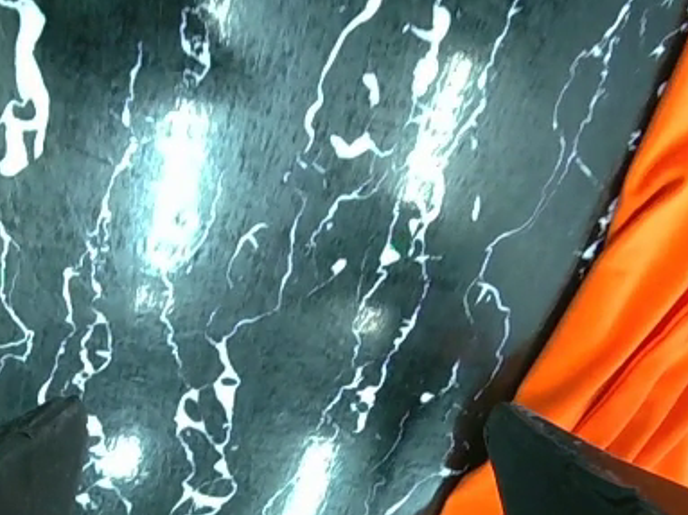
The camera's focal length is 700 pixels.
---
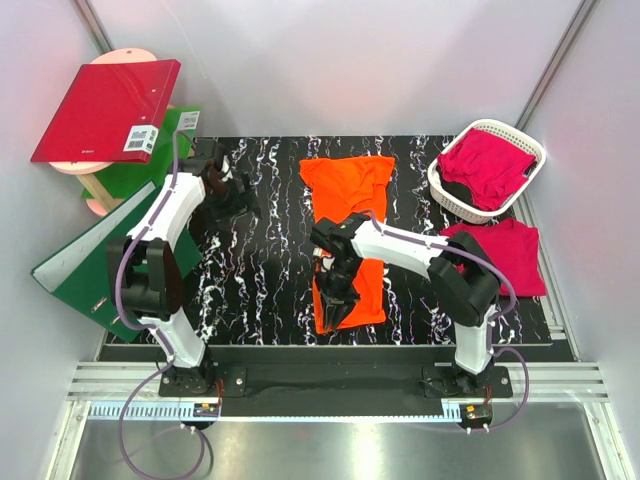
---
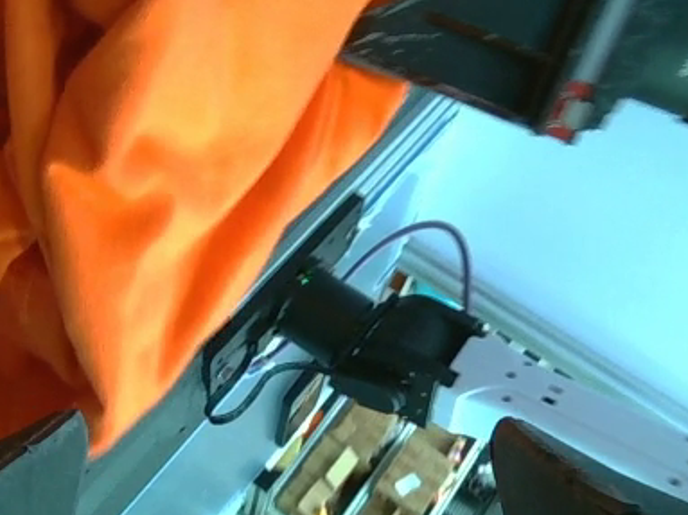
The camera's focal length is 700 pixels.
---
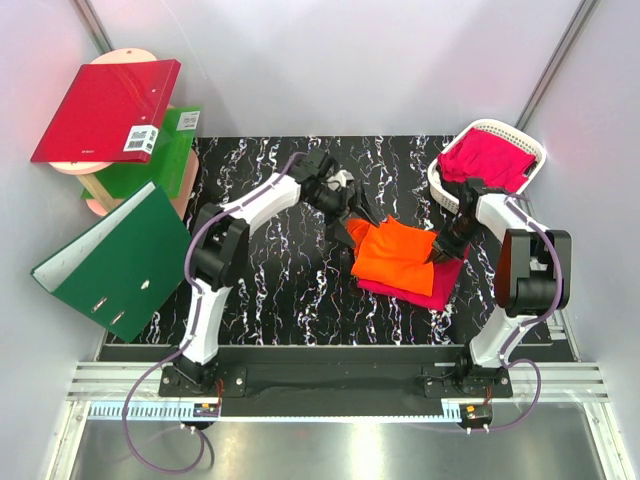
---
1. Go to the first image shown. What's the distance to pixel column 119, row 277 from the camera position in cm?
24.5
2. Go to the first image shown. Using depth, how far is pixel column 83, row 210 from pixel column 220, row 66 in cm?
6.5
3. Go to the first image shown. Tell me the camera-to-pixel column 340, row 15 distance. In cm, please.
23.0
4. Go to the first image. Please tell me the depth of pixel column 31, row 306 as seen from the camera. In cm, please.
23.8
